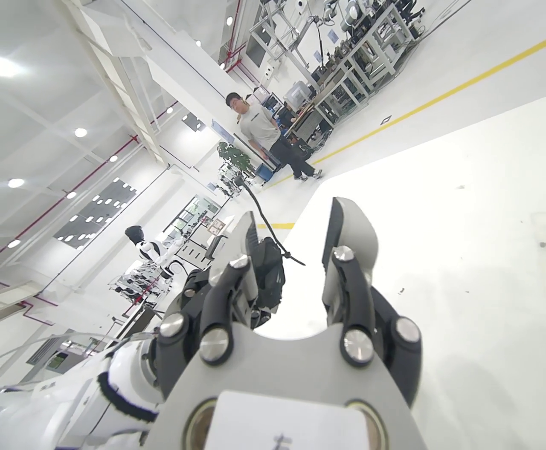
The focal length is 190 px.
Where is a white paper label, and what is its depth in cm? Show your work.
Position in the image: (245, 421)
Edges: (212, 420), (365, 420)
Size in pixels = 365 − 212 = 153 px
Real size ≈ 3.7 cm
Depth = focal length × real size ÷ size in pixels = 190 × 3.7 ÷ 153 = 4.6 cm
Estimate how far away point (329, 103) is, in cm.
390.6
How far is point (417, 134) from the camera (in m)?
1.730
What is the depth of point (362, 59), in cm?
342.1
